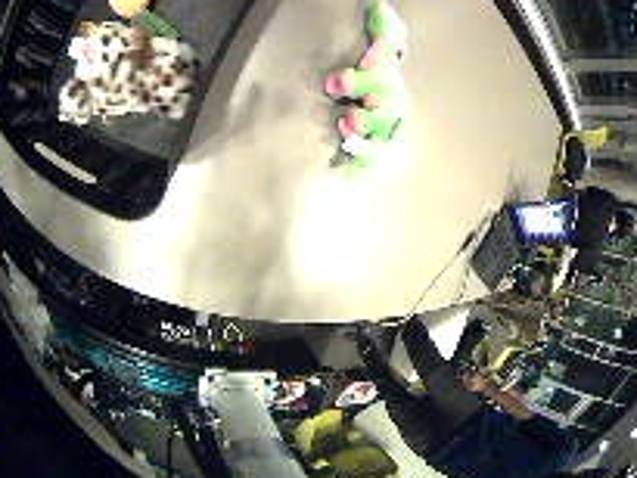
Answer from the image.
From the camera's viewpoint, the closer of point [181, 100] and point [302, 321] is point [181, 100].
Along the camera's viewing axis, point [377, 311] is 59 cm out.
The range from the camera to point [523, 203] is 60 cm.
